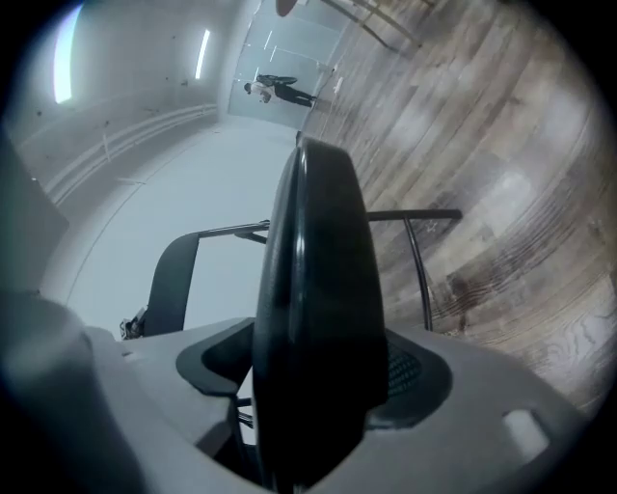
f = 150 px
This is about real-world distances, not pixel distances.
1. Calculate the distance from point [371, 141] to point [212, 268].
~1.248 m
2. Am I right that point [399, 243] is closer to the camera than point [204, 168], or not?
yep
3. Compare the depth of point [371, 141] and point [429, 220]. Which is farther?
point [371, 141]
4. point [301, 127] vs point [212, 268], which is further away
point [301, 127]
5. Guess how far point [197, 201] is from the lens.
~1.197 m
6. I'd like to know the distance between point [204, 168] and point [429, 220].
~2.323 m
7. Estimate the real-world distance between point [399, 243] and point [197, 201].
~1.679 m
